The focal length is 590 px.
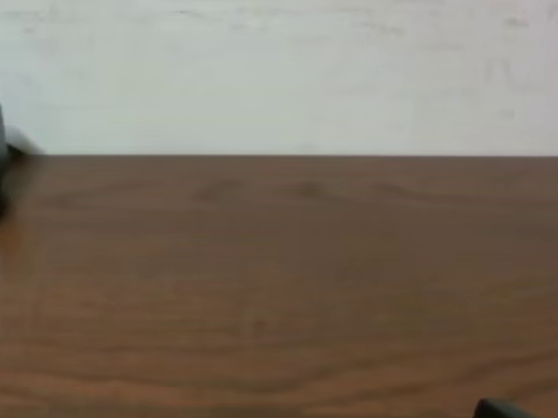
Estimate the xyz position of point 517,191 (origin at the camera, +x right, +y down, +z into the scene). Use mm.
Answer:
(201, -13, 563)

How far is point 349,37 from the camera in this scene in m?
0.580

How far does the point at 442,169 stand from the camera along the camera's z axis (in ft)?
1.955

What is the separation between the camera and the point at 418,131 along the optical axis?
63.2cm

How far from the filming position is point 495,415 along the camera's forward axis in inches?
3.70

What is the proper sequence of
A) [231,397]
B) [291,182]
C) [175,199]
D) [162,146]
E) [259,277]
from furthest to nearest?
[162,146]
[291,182]
[175,199]
[259,277]
[231,397]

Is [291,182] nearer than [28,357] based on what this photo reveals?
No

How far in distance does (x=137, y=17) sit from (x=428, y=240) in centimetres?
32.3

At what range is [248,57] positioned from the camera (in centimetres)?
57.5

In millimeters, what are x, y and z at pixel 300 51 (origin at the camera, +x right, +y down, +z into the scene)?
(17, -147, 580)

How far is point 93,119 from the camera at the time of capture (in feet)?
1.909

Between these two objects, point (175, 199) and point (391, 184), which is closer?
point (175, 199)

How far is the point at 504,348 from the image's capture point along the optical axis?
371 millimetres

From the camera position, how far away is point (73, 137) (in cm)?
58.8

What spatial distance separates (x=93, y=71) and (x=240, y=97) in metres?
0.146

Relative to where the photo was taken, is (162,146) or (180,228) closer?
(180,228)

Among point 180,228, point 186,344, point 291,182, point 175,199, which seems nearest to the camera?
point 186,344

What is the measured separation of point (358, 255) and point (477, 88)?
0.259m

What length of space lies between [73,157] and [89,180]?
0.062 m

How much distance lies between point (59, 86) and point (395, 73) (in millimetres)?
325

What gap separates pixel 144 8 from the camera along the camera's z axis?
0.541 m

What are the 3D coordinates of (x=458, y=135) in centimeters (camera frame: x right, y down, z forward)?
(17.3, -7.2, 63.9)

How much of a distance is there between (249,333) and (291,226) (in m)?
0.139
